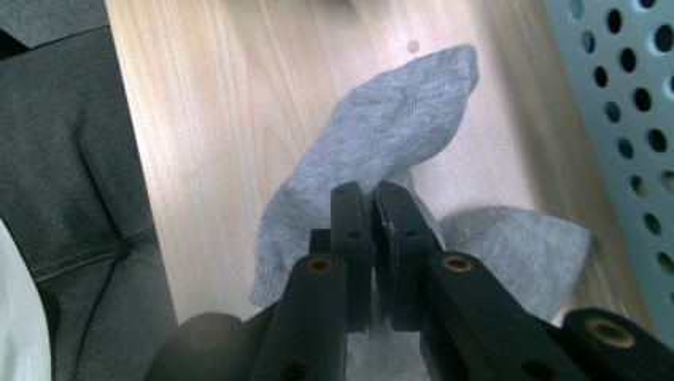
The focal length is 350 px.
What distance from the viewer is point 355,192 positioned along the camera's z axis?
10.2 centimetres

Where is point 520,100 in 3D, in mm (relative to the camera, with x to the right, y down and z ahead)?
(87, -42, 162)

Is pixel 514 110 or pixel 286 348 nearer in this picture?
pixel 286 348

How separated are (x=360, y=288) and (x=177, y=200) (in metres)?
0.14

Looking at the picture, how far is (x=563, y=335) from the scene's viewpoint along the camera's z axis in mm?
57

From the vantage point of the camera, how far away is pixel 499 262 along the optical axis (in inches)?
4.50

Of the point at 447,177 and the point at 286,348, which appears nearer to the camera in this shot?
the point at 286,348

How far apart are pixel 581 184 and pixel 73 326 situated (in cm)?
35.5

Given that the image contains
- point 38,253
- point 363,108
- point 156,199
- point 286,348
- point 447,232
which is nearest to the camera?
point 286,348

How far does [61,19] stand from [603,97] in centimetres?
130.5

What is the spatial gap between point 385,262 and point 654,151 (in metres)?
0.11

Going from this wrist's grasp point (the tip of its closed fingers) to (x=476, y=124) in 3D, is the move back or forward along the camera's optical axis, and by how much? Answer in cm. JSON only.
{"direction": "forward", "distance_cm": 5.1}

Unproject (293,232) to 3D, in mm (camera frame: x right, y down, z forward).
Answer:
(-15, 15, 124)

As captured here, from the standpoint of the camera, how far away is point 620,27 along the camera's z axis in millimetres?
127

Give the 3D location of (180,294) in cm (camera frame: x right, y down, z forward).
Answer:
(-7.9, 5.3, 17.4)

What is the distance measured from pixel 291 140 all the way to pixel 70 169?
0.701 ft

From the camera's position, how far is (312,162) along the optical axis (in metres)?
0.12

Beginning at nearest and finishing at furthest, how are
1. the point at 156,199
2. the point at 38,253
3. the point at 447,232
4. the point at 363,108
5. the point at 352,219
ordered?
the point at 352,219 → the point at 363,108 → the point at 447,232 → the point at 156,199 → the point at 38,253

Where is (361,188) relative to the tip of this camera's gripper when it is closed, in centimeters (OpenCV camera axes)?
(-0.1, -0.7, 0.1)

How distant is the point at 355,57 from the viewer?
173 mm

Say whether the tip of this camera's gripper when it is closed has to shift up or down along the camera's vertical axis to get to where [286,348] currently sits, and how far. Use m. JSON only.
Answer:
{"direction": "down", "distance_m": 0.017}

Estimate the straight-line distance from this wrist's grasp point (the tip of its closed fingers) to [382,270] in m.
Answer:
0.03

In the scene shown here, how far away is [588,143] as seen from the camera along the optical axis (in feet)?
0.51

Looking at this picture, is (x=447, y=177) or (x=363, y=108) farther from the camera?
(x=447, y=177)

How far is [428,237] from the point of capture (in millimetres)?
77

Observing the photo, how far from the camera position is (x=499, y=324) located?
0.05 m

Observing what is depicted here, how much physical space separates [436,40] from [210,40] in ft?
0.38
